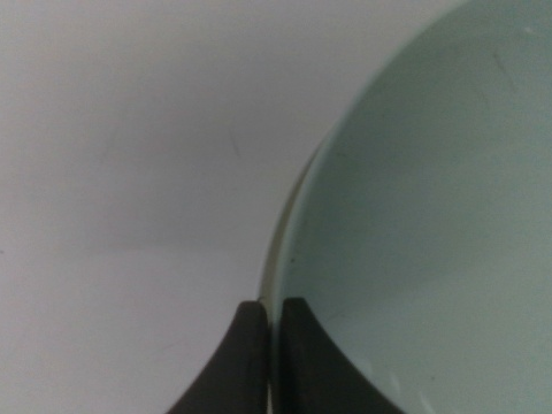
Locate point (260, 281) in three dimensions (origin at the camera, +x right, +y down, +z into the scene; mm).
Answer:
(-5, 23, 164)

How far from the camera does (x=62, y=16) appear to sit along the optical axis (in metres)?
0.160

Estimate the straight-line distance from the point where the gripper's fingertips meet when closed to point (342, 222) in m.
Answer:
0.043

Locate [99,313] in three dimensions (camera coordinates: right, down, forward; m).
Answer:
(-0.052, 0.031, 0.151)

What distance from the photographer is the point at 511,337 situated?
0.533 ft

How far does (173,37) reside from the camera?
6.69 inches

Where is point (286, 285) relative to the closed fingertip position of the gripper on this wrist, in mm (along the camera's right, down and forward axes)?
(4, -9, 24)

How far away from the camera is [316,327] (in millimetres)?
102

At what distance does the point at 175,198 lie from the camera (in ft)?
0.532

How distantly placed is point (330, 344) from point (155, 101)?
0.339 ft

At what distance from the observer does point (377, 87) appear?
157 millimetres

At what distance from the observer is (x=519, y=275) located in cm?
16.2

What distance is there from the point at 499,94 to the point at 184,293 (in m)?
0.112

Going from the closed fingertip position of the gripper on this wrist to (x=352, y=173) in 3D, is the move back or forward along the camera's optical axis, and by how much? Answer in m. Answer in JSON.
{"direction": "forward", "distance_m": 0.028}

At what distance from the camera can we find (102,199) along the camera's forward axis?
0.157 metres

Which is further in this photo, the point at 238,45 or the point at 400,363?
the point at 238,45

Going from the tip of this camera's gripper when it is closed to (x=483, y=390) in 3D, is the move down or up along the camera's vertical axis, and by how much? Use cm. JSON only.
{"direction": "down", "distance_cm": 2.4}

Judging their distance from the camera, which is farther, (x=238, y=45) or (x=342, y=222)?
(x=238, y=45)

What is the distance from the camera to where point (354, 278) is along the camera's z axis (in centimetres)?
14.7

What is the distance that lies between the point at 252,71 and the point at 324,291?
79 millimetres

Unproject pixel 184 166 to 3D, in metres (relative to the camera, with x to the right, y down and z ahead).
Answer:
(-0.029, -0.013, 0.165)

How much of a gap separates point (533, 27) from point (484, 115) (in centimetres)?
3.1

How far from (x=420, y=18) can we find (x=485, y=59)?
5.3cm

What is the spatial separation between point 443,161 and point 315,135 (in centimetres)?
4.5
